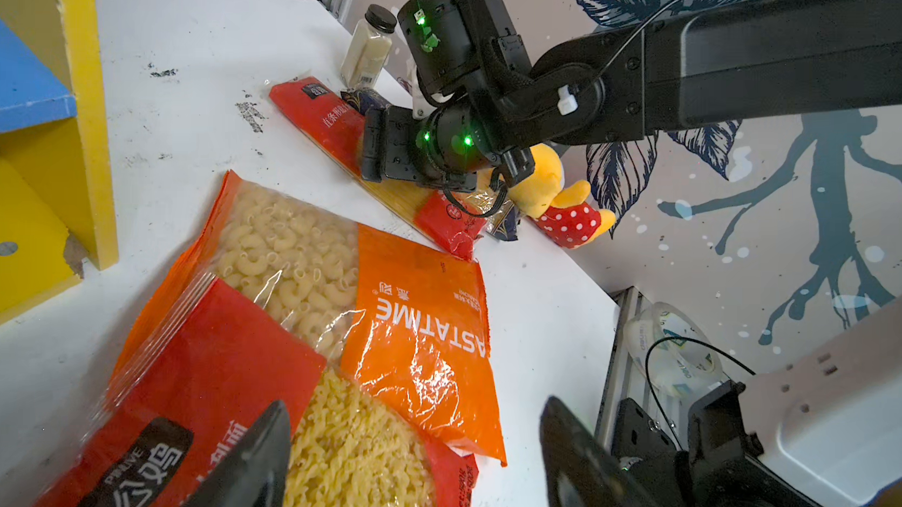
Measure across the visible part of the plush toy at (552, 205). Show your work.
Physical size ≈ 8.0 cm
Endpoints: (535, 224), (576, 181)
Size in pixels = √((576 − 535)² + (224 − 181)²) = 59 px
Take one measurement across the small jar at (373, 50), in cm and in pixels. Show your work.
Physical size ≈ 5.3 cm
Endpoints: (351, 42), (387, 55)
Size in pixels = √((387 − 351)² + (55 − 42)²) = 38 px
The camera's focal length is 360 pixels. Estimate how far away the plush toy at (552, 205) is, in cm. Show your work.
Depth = focal length × physical size / size in pixels = 360 × 8.0 / 59 = 48.8 cm
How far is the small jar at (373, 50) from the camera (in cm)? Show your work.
Depth = focal length × physical size / size in pixels = 360 × 5.3 / 38 = 50.2 cm
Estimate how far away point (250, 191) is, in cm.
31.1
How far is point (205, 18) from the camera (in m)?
0.474
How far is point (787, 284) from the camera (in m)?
0.478
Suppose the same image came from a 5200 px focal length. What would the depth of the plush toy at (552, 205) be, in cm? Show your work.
Depth = focal length × physical size / size in pixels = 5200 × 8.0 / 59 = 705.1 cm
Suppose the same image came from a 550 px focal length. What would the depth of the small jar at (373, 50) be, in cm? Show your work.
Depth = focal length × physical size / size in pixels = 550 × 5.3 / 38 = 76.7 cm
